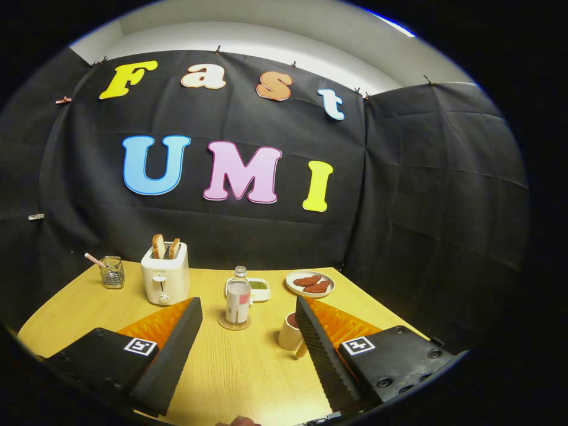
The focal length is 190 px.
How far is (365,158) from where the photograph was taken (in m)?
1.173

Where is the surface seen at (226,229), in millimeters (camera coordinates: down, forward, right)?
(83, 838, -254)

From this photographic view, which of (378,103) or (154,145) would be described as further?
(378,103)

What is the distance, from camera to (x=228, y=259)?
85.7 cm

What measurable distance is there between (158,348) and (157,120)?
93.9 centimetres

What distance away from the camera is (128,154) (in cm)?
59.7

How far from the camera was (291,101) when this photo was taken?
2.966ft

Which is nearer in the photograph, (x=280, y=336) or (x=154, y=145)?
(x=280, y=336)

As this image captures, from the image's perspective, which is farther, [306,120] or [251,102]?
[306,120]

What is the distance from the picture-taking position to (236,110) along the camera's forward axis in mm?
787

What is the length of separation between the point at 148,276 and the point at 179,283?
0.295 feet

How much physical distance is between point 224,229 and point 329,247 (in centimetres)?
62.5

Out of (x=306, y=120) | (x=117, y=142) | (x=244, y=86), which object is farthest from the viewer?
(x=306, y=120)

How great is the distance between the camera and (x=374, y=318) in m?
0.488

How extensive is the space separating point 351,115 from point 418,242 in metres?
0.983

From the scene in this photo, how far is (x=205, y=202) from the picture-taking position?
782 mm

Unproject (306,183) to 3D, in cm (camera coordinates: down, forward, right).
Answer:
(-17.3, 99.0, 12.0)

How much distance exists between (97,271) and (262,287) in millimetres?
662

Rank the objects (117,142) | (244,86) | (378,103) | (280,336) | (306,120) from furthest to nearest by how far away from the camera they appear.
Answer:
(378,103), (306,120), (244,86), (117,142), (280,336)

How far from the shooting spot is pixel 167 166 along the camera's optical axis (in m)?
0.691

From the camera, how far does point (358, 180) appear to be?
1157 millimetres

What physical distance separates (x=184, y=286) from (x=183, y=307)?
467 mm

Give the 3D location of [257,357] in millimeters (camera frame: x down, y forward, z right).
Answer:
(361, 308, -42)
